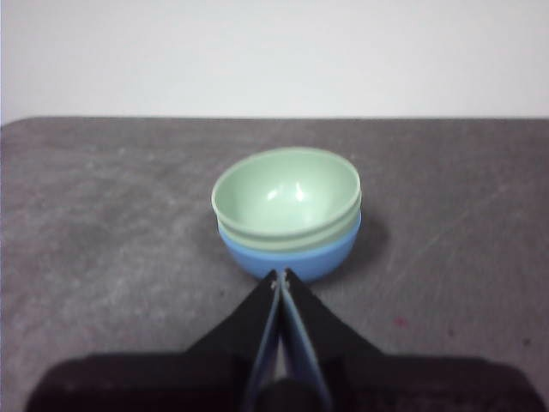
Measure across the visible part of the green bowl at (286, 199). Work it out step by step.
True size ≈ 13.1 cm
Opposite edges: (212, 199), (360, 199)
Size in the image = 360 − 212 = 148 px
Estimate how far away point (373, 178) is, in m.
0.529
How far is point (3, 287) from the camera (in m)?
0.392
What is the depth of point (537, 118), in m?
0.658
